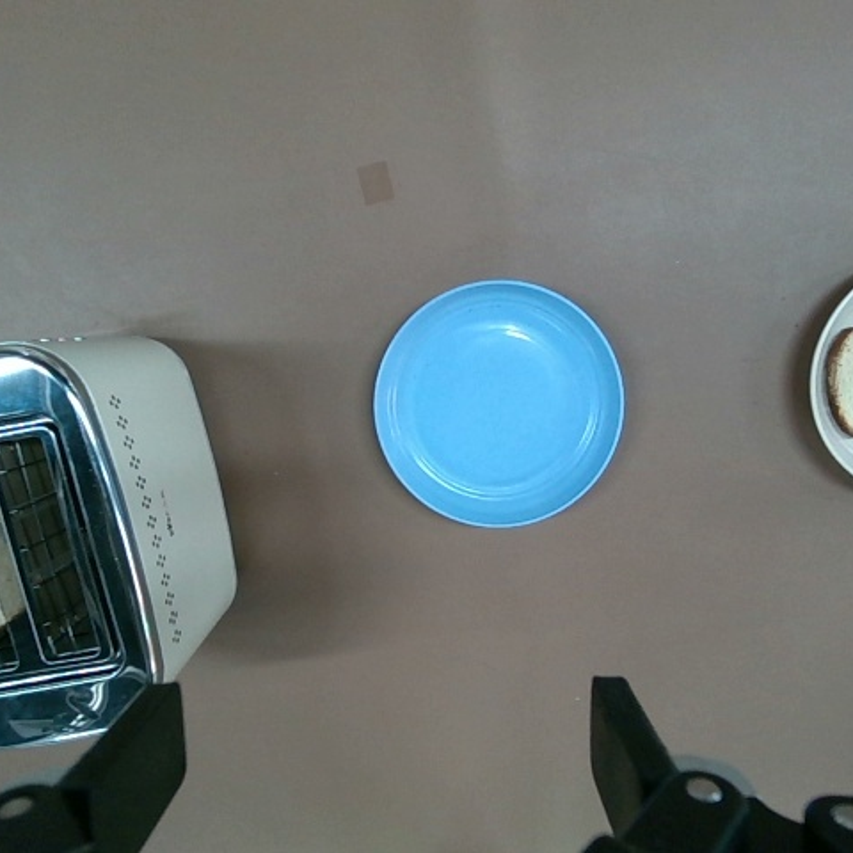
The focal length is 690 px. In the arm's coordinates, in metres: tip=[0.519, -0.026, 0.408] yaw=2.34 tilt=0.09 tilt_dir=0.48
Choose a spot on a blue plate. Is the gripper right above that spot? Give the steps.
Blue plate: pixel (498, 386)
Spot straight below the gripper: (436, 421)
Offset right in the image: about 0.050 m
Offset up in the image: about 0.028 m
Image right, in the arm's axes = (cos(yaw), sin(yaw)) = (cos(2.34), sin(2.34)) = (-0.696, 0.718)
Image up, in the arm's axes = (-sin(yaw), cos(yaw)) = (-0.718, -0.696)
Move = offset right * image right + offset up * image up = 0.050 * (-0.696, 0.718) + 0.028 * (-0.718, -0.696) = (-0.055, 0.016) m
Target = tip + move = (0.519, -0.026) + (-0.055, 0.016) = (0.464, -0.010) m
Length of the move = sqrt((-0.055)^2 + 0.016^2) = 0.057 m
Lined up (within 0.02 m)? 0.057 >= 0.02, so no
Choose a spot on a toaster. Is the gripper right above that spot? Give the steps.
Toaster: pixel (77, 436)
Spot straight below the gripper: (436, 421)
Offset right in the image: about -0.204 m
Offset up in the image: about 0.024 m, after correcting for the viewing angle (in raw pixels, the point is below the landing spot)
Image right, in the arm's axes = (cos(yaw), sin(yaw)) = (cos(2.34), sin(2.34)) = (-0.696, 0.718)
Image up, in the arm's axes = (-sin(yaw), cos(yaw)) = (-0.718, -0.696)
Move = offset right * image right + offset up * image up = -0.204 * (-0.696, 0.718) + 0.024 * (-0.718, -0.696) = (0.125, -0.163) m
Target = tip + move = (0.519, -0.026) + (0.125, -0.163) = (0.644, -0.189) m
Length of the move = sqrt(0.125^2 + (-0.163)^2) = 0.205 m
Lined up (within 0.02 m)? 0.205 >= 0.02, so no
